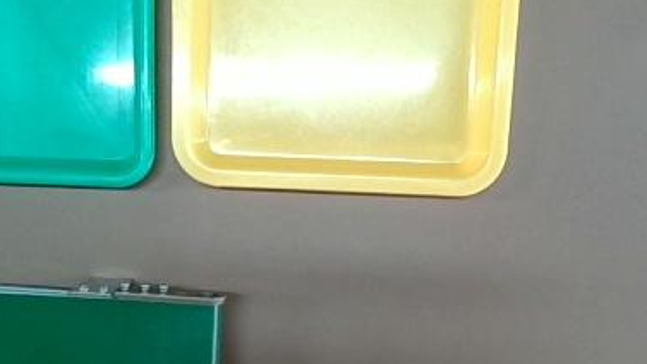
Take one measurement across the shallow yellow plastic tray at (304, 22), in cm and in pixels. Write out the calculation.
Actual size ≈ 26.3 cm
Endpoints: (174, 21), (516, 24)
Size in the image = sqrt((516 - 174)^2 + (24 - 21)^2) = 342 px
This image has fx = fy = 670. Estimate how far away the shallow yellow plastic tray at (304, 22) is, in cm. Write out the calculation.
Depth = focal length * actual size / size in the image = 670 * 26.3 / 342 = 51.5 cm
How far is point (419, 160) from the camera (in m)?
0.551
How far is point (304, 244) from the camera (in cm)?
55.8
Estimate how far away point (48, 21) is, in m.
0.524
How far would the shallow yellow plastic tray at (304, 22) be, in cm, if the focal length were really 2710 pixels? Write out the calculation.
Depth = focal length * actual size / size in the image = 2710 * 26.3 / 342 = 208.4 cm
